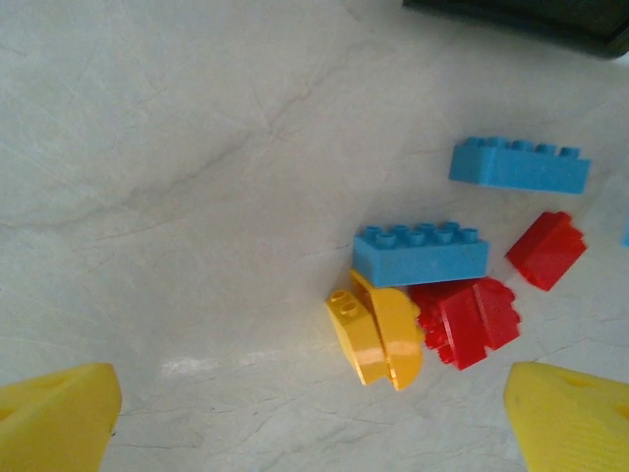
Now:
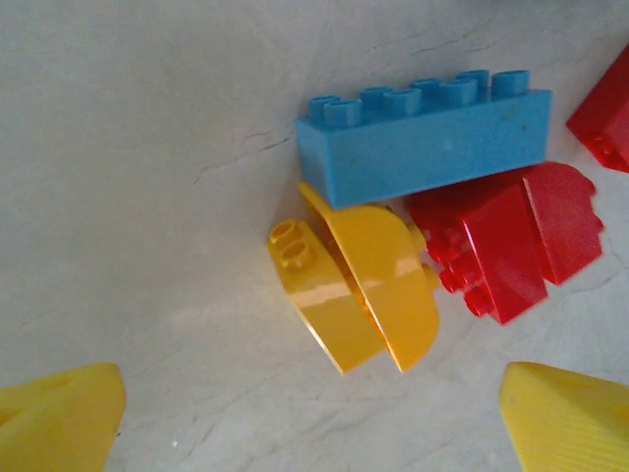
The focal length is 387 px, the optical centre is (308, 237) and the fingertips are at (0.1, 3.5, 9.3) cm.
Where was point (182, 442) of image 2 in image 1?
[243, 430]
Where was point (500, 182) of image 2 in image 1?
[460, 285]
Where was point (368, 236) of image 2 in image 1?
[390, 304]
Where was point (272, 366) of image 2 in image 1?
[312, 383]
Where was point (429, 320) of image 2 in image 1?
[417, 359]
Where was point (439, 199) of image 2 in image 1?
[428, 290]
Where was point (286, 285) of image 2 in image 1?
[342, 325]
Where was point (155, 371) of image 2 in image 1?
[242, 372]
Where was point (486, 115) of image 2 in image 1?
[456, 250]
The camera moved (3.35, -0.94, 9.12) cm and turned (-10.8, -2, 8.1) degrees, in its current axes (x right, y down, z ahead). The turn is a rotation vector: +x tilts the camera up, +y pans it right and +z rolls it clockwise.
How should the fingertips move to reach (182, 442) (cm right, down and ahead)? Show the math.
In image 1: (243, 430)
Lens distortion: small
Without the rotation = (243, 430) rotated by (10.8, 2, -8.1) degrees = (282, 351)
Shift in x = 282 − 182 = 100 px
Pixels from centre = 282 − 308 = -26 px
Depth = (focal length × move right − pixels from centre × move ahead) / shift = (387 × 3.35 − (-26) × 9.12) / 100 = (1296.45 − (-237.12)) / 100 = 1533.57 / 100 = 15.3 cm
Right of the camera ≈ -5.1 cm
Down from the camera ≈ 8.2 cm
From the fingertips = (right, down, depth) − fingertips = (-5.1, 8.2, 15.3) − (0.1, 3.5, 9.3) = (-5.2, 4.7, 6.0) cm
Between the fingers? no
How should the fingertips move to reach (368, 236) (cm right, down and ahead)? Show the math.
In image 1: (390, 304)
Lens distortion: small
Without the rotation = (390, 304) rotated by (10.8, 2, -8.1) degrees = (407, 218)
Shift in x = 407 − 368 = 39 px
Pixels from centre = 407 − 308 = 99 px
Depth = (focal length × move right − pixels from centre × move ahead) / shift = (387 × 3.35 − 99 × 9.12) / 39 = (1296.45 − 902.88) / 39 = 393.57 / 39 = 10.1 cm
Right of the camera = (x − centre x) × depth / focal length = (368 − 308) × 10.1 / 387 = 1.6 cm
Down from the camera = (y − centre y) × depth / focal length = (236 − 237) × 10.1 / 387 = 0.0 cm
From the fingertips = (right, down, depth) − fingertips = (1.6, 0.0, 10.1) − (0.1, 3.5, 9.3) = (1.5, -3.5, 0.8) cm
Between the fingers? no
